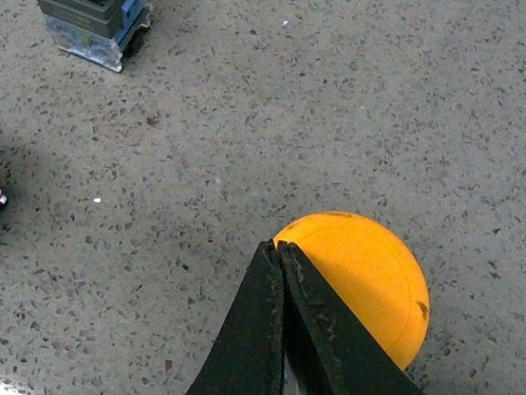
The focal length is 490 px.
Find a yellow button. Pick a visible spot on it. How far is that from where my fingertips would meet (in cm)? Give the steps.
Where the fingertips would meet: pixel (258, 257), depth ≈ 10.0 cm
Yellow button: pixel (368, 289), depth ≈ 10.5 cm
Forward = object depth − fingertip depth = 10.5 − 10.0 = 0.5 cm
Right of the fingertips ≈ 2.4 cm
Down from the fingertips ≈ 0.8 cm
Straight-line distance = √(forward² + right² + down²) = √(0.5² + 2.4² + 0.8²) = 2.6 cm
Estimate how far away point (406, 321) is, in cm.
10.2
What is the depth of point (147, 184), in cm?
19.9
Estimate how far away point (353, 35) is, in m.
0.24
